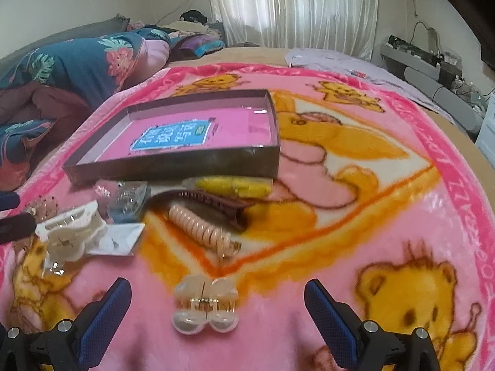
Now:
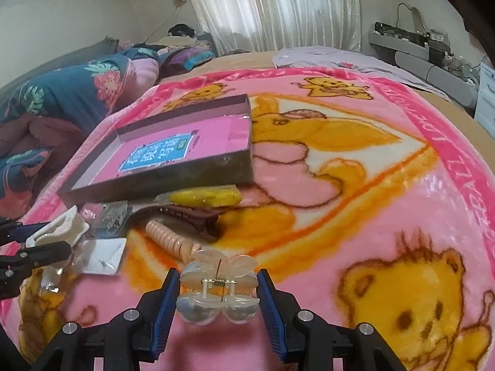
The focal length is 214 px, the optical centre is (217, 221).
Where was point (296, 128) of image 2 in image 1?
[313, 130]
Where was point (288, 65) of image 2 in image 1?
[303, 66]
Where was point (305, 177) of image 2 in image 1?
[324, 179]
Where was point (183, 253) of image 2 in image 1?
[214, 241]
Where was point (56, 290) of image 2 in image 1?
[61, 271]
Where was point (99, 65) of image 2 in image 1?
[113, 40]
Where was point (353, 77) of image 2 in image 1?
[365, 87]
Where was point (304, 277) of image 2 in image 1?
[327, 273]
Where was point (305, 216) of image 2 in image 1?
[325, 216]
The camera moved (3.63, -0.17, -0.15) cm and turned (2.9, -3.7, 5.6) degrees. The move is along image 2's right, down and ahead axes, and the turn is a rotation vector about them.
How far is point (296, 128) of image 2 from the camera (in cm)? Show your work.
Match in image 1: (313, 130)
Lens distortion: too large to triangulate
Depth ~ 28.8 cm
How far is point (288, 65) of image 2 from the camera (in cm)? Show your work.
Match in image 1: (303, 66)
Lens distortion: too large to triangulate
Depth ~ 57.2 cm
